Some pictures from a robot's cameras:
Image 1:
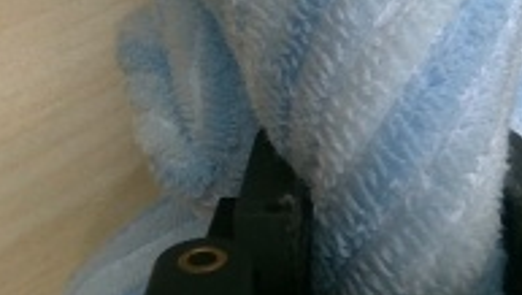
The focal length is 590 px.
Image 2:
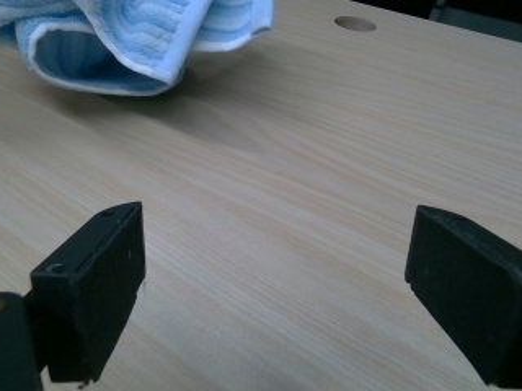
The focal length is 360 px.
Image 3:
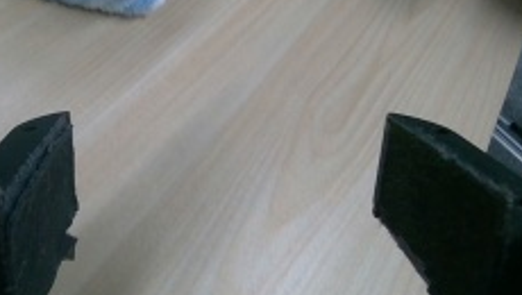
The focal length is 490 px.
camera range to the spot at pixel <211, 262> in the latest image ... 6.7 inches
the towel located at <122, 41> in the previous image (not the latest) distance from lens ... 8.1 inches
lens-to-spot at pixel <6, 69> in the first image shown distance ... 6.7 inches
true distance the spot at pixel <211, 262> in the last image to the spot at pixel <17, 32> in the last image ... 4.2 inches
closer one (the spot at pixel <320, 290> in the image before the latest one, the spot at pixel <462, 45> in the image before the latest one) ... the spot at pixel <320, 290> in the image before the latest one
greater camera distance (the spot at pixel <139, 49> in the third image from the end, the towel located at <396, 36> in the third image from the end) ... the spot at pixel <139, 49> in the third image from the end
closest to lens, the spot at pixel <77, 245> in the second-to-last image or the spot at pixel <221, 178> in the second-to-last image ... the spot at pixel <77, 245> in the second-to-last image
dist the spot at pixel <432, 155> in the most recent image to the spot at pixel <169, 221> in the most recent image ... 4.0 inches
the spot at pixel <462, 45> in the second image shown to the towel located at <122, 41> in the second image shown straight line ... 14.5 inches
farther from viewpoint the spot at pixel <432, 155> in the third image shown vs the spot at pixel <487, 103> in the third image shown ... the spot at pixel <487, 103> in the third image shown
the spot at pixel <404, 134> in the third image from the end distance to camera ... 2.9 inches
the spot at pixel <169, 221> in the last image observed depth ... 6.6 inches
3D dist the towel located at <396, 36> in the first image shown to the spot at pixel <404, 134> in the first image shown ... 0.5 inches
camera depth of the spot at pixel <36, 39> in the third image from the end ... 6.8 inches
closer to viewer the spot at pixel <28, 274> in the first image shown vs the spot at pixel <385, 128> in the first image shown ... the spot at pixel <385, 128> in the first image shown
